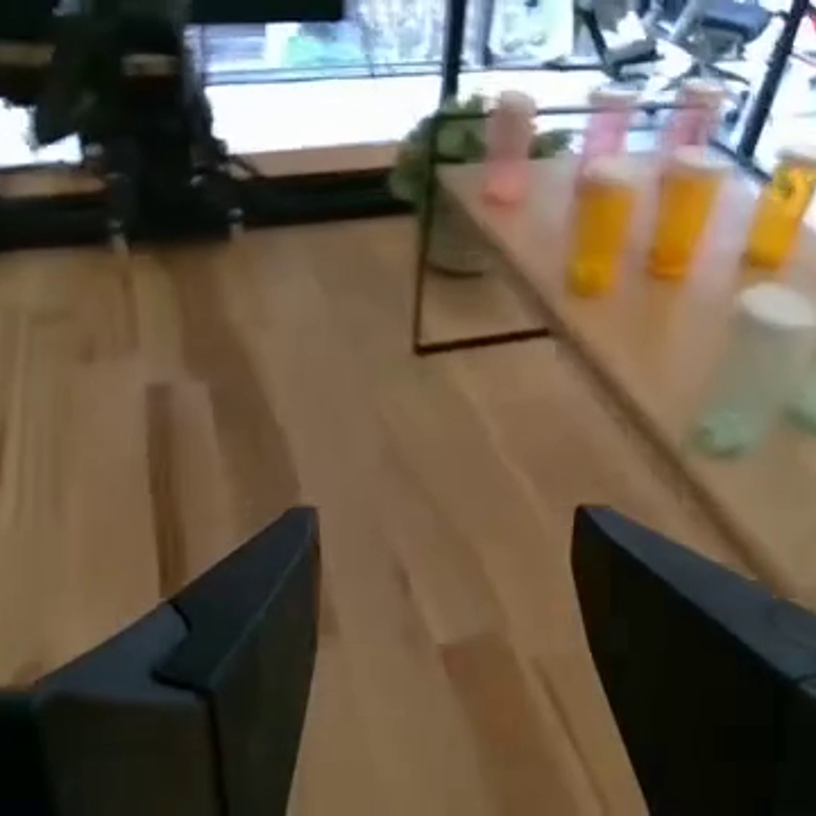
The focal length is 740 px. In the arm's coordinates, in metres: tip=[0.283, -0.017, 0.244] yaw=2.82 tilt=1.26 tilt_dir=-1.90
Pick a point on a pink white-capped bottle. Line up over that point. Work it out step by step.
Pink white-capped bottle: pixel (513, 116)
Where the gripper would land: below the picture
Gap right in the picture ≈ 0.061 m
Gap up in the picture ≈ 0.346 m
Picture right, in the arm's axes = (cos(yaw), sin(yaw)) = (cos(2.82), sin(2.82)) = (-0.949, 0.316)
Picture up, in the arm's axes = (-sin(yaw), cos(yaw)) = (-0.316, -0.949)
Move = gap right × picture right + gap up × picture up = 0.061 × (-0.949, 0.316) + 0.346 × (-0.316, -0.949) = (-0.167, -0.309) m
Target = tip + move = (0.283, -0.017) + (-0.167, -0.309) = (0.116, -0.326) m
Distance to move = √((-0.167)² + (-0.309)²) = 0.351 m
Lined up to begin with (within 0.02 m)? 0.351 ≥ 0.02, so no
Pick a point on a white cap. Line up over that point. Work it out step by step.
White cap: pixel (774, 304)
Where the gripper would land: below the picture
Gap right in the picture ≈ 0.120 m
Gap up in the picture ≈ 0.139 m
Picture right, in the arm's axes = (cos(yaw), sin(yaw)) = (cos(2.82), sin(2.82)) = (-0.949, 0.316)
Picture up, in the arm's axes = (-sin(yaw), cos(yaw)) = (-0.316, -0.949)
Move = gap right × picture right + gap up × picture up = 0.120 × (-0.949, 0.316) + 0.139 × (-0.316, -0.949) = (-0.158, -0.094) m
Target = tip + move = (0.283, -0.017) + (-0.158, -0.094) = (0.125, -0.111) m
Distance to move = √((-0.158)² + (-0.094)²) = 0.184 m
Lined up to begin with (within 0.02 m)? 0.184 ≥ 0.02, so no
